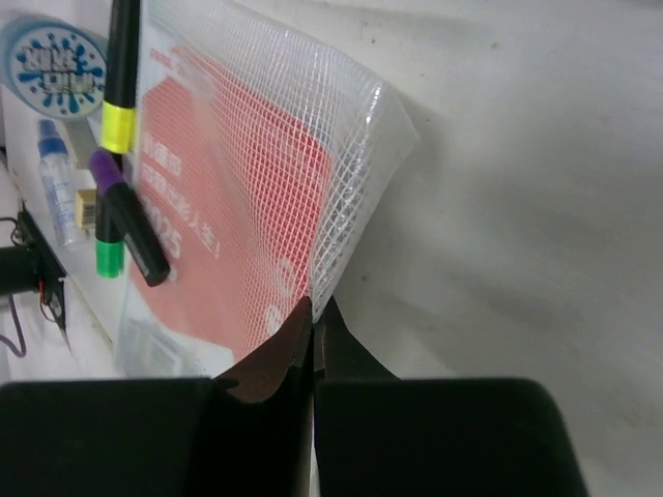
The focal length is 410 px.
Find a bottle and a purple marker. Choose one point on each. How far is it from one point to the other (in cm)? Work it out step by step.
Bottle: at (56, 165), depth ≈ 37.0 cm
Purple marker: at (122, 204), depth ≈ 28.0 cm
Difference across the image ≈ 11.8 cm
Depth difference = 37.0 - 28.0 = 9.0 cm
Straight-line distance = sqrt(difference across the image^2 + depth difference^2) = sqrt(11.8^2 + 9.0^2) = 14.8 cm
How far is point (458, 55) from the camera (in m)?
0.12
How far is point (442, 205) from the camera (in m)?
0.13
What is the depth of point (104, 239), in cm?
32.6
